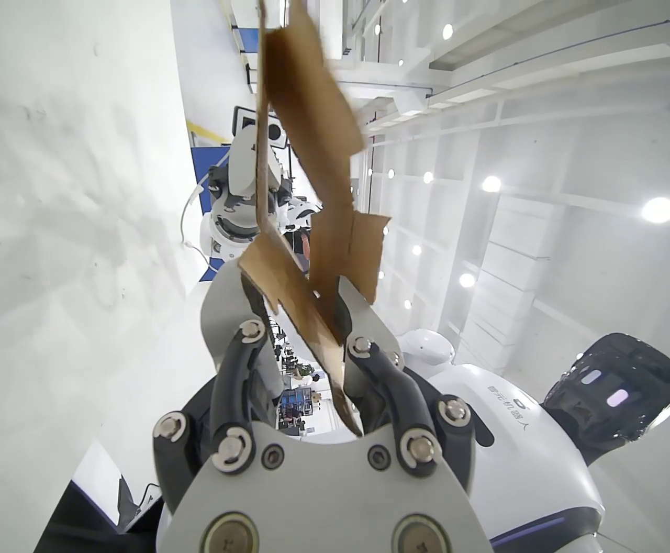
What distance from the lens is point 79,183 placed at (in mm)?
230

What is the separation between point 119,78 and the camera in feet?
0.953

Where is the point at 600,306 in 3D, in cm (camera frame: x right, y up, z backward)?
(395.6, -32.4, -333.6)

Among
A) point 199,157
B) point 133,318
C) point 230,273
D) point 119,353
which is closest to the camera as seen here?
point 230,273

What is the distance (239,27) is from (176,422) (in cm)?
651.6

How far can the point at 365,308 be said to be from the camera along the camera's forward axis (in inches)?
4.28

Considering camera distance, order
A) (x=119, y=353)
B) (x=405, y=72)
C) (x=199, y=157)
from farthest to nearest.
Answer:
(x=405, y=72) > (x=199, y=157) > (x=119, y=353)

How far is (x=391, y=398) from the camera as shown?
7.1cm

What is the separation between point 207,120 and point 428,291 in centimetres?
550.2

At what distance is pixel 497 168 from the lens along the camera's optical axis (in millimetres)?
4533

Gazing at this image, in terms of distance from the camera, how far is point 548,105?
11.842 ft

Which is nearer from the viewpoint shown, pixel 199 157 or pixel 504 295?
pixel 199 157

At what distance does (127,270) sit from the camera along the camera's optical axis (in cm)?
30.3

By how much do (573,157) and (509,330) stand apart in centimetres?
294.7

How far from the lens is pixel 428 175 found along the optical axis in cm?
573.4

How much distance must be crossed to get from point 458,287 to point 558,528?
594.2 cm

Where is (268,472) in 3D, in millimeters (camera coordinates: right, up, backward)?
(-13, -43, -56)

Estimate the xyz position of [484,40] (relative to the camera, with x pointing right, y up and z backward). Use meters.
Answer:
(2.670, 4.093, -3.843)

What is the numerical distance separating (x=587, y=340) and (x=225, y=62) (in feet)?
23.098

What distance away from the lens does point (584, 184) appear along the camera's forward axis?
3333 millimetres

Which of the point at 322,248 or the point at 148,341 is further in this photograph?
the point at 148,341

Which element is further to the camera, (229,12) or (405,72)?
(405,72)

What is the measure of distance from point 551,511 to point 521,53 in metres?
5.670
